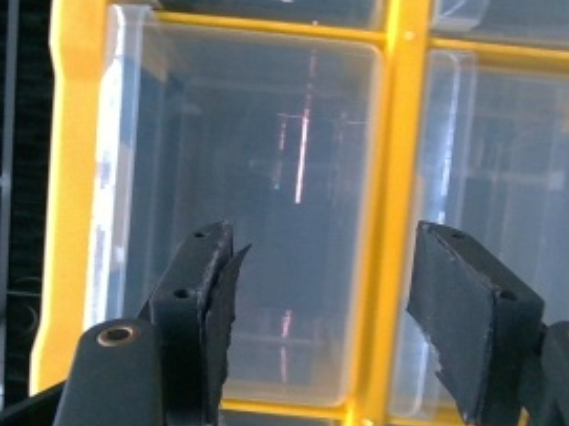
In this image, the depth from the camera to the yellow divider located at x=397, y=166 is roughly 14.4 centimetres.
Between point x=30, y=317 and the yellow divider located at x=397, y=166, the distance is 216.2 centimetres.
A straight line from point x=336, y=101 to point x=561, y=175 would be 7.8 centimetres long.
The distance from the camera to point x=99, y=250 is 13.7 centimetres.
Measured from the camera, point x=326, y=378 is 15.5 centimetres away.
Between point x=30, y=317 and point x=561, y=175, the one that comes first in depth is point x=561, y=175.
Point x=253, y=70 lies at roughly 14.9 centimetres from the camera.
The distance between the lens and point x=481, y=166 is 15.1 centimetres.
